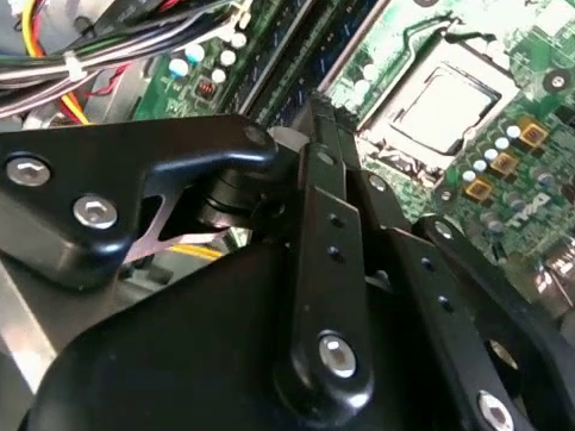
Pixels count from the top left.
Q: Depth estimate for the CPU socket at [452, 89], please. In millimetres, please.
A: 204 millimetres
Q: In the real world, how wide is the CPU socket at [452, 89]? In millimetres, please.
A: 55 millimetres
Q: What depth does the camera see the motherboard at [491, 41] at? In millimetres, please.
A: 195 millimetres
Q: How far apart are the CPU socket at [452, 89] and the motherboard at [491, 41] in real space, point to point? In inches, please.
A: 1.0 inches
